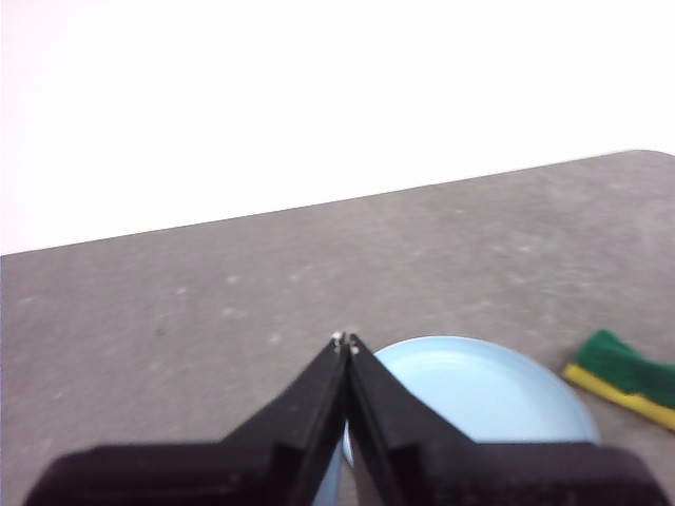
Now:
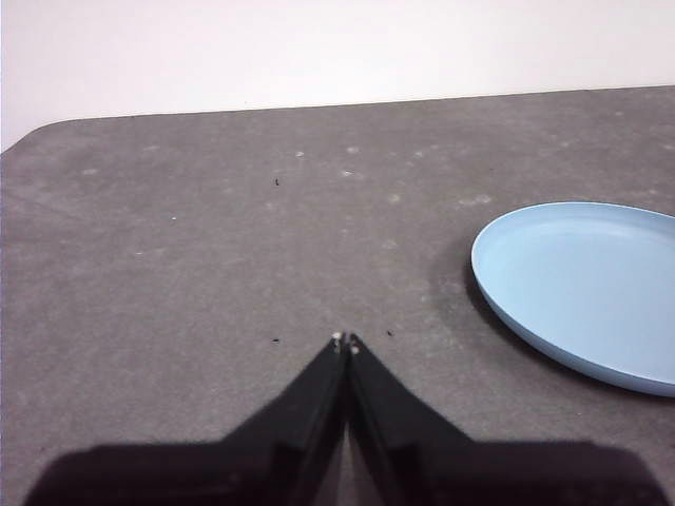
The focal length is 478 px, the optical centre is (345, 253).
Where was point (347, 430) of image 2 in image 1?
on the gripper
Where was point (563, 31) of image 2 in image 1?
[407, 141]
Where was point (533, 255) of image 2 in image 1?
hidden
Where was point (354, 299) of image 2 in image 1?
hidden
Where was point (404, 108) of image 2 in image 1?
[278, 220]
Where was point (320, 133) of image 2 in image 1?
[199, 261]
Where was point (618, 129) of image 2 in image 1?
[459, 230]
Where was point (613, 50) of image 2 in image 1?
[450, 151]
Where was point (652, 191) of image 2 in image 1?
[485, 302]
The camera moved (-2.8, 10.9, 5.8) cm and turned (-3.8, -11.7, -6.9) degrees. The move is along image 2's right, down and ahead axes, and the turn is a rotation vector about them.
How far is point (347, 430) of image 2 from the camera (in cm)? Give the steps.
In image 1: it moves with the camera, so can't triangulate
Depth by eye ≈ 12.2 cm
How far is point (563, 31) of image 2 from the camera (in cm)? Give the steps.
In image 1: (407, 141)
Lens distortion: small
Without the rotation = (407, 141) rotated by (3.8, 11.7, 6.9) degrees = (529, 115)
Shift in y = 115 − 31 = 84 px
Pixels from centre = 115 − 253 = -138 px
Depth = (focal length × move down − pixels from centre × move ahead) / shift = (478 × 10.9 − (-138) × 5.8) / 84 = (5210.2 − (-800.4)) / 84 = 6010.6 / 84 = 71.6 cm
